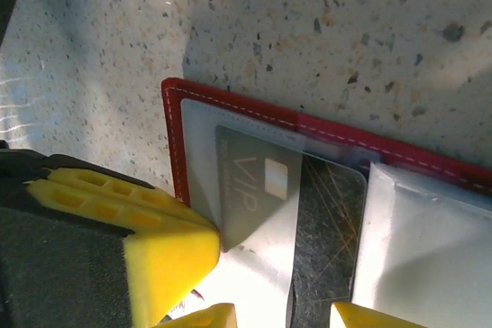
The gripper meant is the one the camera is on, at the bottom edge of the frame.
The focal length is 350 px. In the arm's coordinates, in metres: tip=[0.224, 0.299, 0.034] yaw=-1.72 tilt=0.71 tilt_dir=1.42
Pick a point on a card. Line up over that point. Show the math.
Card: pixel (327, 240)
Going straight down, the gripper lands at: (325, 281)
Error right in the image ≈ 0.000 m
Error up in the image ≈ 0.014 m
Image right, in the arm's axes = (cos(yaw), sin(yaw)) = (cos(-1.72), sin(-1.72)) = (-0.149, -0.989)
Image up, in the arm's axes = (-sin(yaw), cos(yaw)) = (0.989, -0.149)
Move = error right · image right + error up · image up = 0.000 · (-0.149, -0.989) + 0.014 · (0.989, -0.149) = (0.014, -0.002) m
New position = tip + move = (0.224, 0.299) + (0.014, -0.002) = (0.238, 0.297) m
Length of the move = √(0.014² + (-0.002)²) = 0.014 m
Lined up already (within 0.02 m)? 0.014 < 0.02, so yes
